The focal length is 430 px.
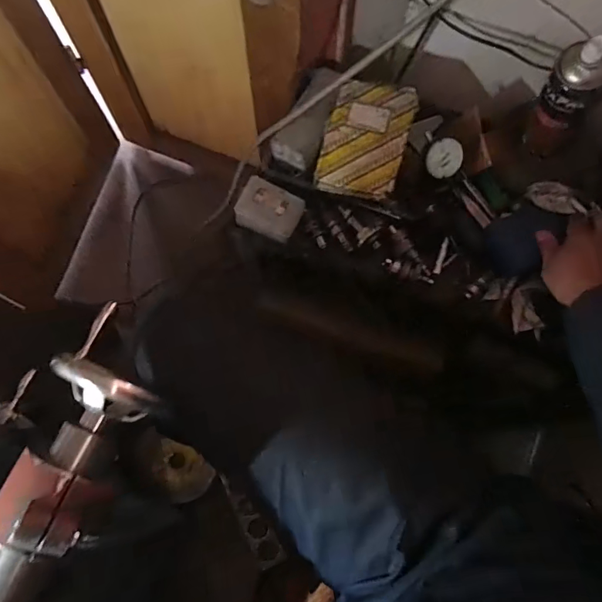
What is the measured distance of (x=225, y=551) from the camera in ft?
2.717

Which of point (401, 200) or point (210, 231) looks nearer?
point (401, 200)

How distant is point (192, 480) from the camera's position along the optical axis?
0.844m

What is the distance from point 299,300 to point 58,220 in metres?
0.738

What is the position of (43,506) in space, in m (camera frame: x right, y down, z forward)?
(-0.182, 0.146, 0.295)

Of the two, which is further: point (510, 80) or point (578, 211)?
point (510, 80)

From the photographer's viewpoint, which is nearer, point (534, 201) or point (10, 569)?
point (10, 569)

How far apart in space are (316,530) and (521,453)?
0.501 meters

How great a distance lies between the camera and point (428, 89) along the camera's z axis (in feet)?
2.517

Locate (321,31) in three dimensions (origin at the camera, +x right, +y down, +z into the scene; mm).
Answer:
(34, -420, 730)

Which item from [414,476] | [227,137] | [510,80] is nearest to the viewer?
[510,80]

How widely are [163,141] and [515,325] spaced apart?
1.095 metres

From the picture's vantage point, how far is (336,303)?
0.830m

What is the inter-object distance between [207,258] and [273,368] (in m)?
0.239

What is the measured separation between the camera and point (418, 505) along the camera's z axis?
791 mm

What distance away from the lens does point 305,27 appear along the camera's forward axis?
2.383 feet

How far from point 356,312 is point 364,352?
0.271 ft

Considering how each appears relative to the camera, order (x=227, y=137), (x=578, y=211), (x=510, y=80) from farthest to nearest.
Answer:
(x=227, y=137)
(x=510, y=80)
(x=578, y=211)

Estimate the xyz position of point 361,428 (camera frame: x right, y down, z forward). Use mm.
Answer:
(121, 256, 844)

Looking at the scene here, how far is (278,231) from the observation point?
2.139 ft

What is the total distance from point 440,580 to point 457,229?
0.486m

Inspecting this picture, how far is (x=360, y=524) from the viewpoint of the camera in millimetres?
388

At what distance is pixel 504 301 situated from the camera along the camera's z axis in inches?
25.37
